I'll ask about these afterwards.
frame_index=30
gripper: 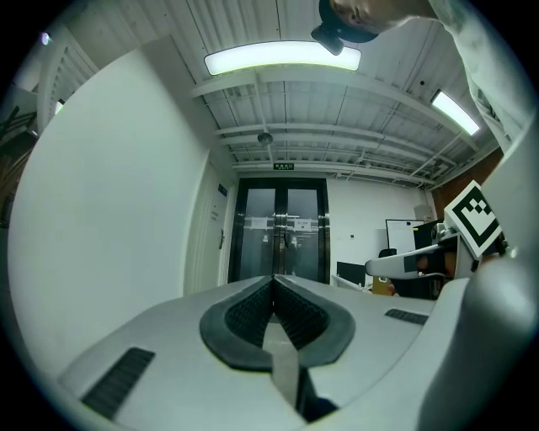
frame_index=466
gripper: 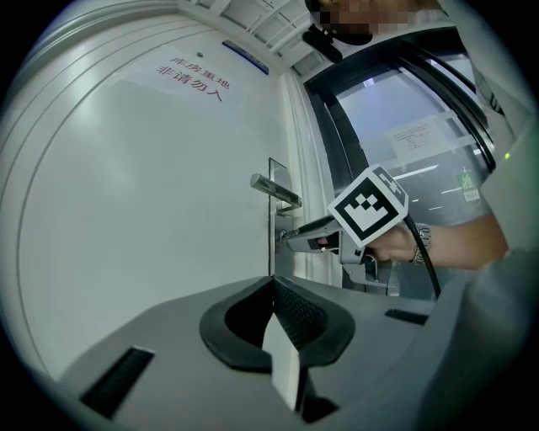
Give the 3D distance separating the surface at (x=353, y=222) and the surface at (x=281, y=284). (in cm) 10 cm
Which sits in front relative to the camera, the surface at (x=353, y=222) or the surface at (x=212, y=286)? The surface at (x=353, y=222)
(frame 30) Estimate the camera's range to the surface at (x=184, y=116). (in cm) 97 cm
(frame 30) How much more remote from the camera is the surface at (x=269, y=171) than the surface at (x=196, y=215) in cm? 127 cm
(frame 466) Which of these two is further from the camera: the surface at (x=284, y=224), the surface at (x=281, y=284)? The surface at (x=284, y=224)
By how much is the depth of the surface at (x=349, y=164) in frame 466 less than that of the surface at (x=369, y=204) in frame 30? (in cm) 164 cm
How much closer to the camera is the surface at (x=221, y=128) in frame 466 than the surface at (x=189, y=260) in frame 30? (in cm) 105 cm
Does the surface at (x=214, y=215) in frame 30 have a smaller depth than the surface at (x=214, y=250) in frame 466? No
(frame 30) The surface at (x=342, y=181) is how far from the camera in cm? 245 cm
